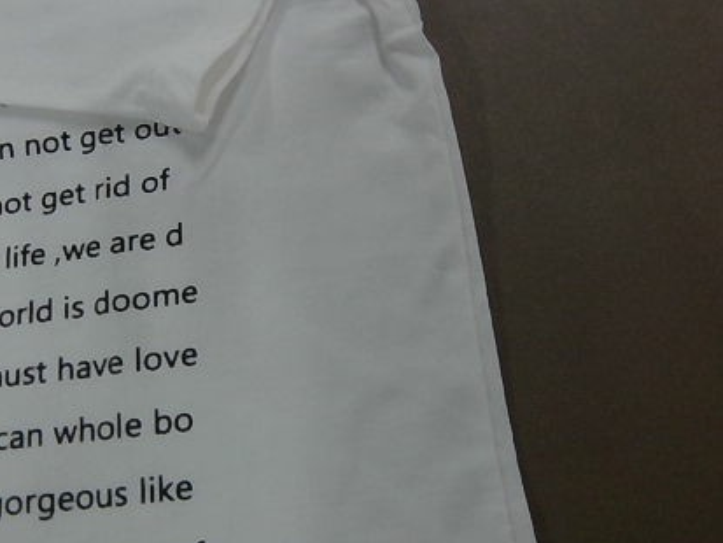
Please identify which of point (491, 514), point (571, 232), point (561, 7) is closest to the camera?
point (491, 514)

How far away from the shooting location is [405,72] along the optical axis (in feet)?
0.97

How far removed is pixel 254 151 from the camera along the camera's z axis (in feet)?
0.98

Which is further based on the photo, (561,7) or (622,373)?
(561,7)

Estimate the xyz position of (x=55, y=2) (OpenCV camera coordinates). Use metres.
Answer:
(-0.126, -0.111, 0.324)

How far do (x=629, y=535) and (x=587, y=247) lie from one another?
0.299 ft

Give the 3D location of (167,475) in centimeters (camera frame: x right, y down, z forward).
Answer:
(-6.6, 6.9, 27.4)

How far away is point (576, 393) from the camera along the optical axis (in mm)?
266

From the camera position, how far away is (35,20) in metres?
0.32

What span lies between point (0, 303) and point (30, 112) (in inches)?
3.05

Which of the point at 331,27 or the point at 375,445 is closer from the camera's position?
the point at 375,445

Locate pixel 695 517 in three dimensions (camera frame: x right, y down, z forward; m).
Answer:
(0.100, 0.074, 0.253)

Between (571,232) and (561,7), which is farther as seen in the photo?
(561,7)

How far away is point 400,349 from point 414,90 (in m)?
0.10

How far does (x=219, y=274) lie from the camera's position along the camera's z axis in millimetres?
289

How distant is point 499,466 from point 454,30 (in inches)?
6.22

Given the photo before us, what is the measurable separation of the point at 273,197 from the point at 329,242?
0.03 metres

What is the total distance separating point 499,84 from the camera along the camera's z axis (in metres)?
0.30

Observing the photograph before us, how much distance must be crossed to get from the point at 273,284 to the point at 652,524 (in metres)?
0.14

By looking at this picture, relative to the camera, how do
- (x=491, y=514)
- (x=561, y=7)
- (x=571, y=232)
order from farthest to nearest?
(x=561, y=7) → (x=571, y=232) → (x=491, y=514)

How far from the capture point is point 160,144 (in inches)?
12.02

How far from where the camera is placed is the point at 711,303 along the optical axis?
26.8cm

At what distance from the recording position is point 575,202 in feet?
0.92
